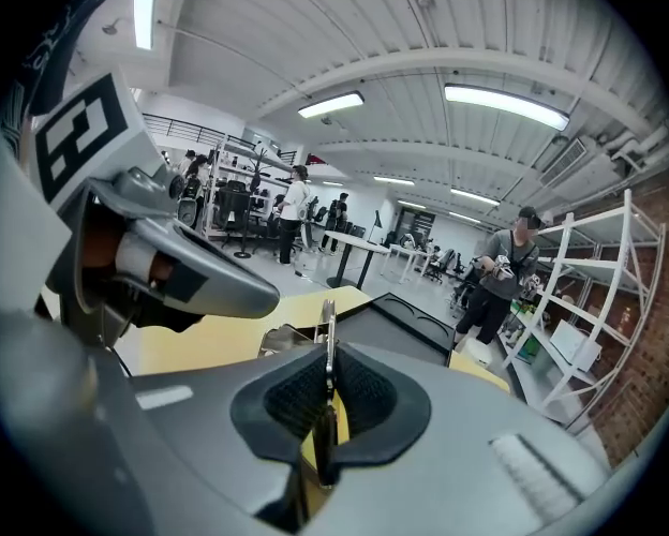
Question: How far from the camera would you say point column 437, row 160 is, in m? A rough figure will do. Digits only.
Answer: 6.5

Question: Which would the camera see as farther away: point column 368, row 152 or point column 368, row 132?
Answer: point column 368, row 152

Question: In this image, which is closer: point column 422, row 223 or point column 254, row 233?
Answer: point column 254, row 233

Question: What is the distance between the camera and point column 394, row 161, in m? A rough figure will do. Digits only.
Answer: 8.5

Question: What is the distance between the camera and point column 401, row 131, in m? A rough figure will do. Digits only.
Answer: 5.4

